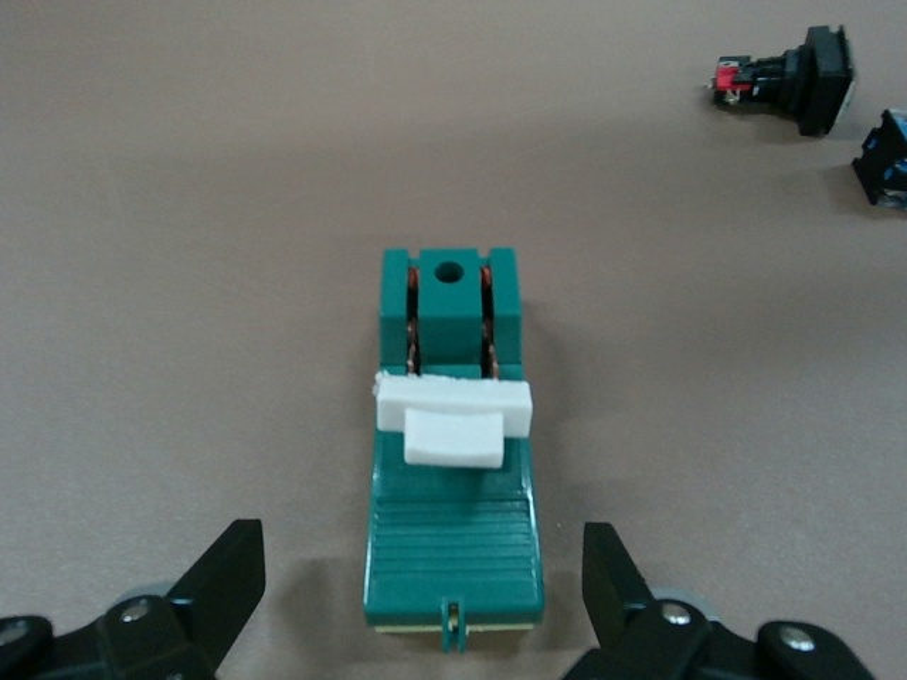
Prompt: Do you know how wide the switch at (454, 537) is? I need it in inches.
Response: 1.6in.

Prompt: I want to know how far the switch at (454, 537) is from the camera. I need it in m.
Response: 0.135m.

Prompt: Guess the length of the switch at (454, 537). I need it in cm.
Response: 10.8cm.

